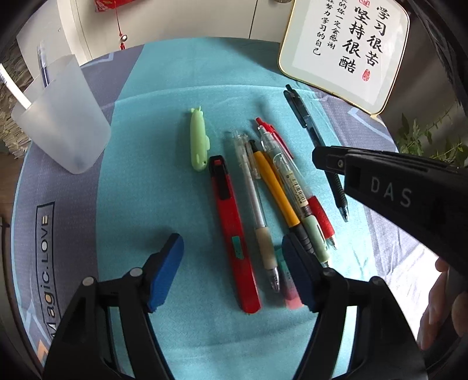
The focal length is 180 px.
Suppose a tracker confused the two and placed the yellow pen located at column 275, row 190 at the green shark-shaped cutter located at column 197, row 143's location. In the image, is its error toward the left or right?
Answer: Left.
Of the green shark-shaped cutter located at column 197, row 143 and the red pen located at column 318, row 210, how many sit further left in the photo than the red pen located at column 318, row 210: one or none?
Answer: One.
To move the red pen located at column 318, row 210 toward the frame edge it is already nearest, should the wrist yaw left or right?
Answer: Left.
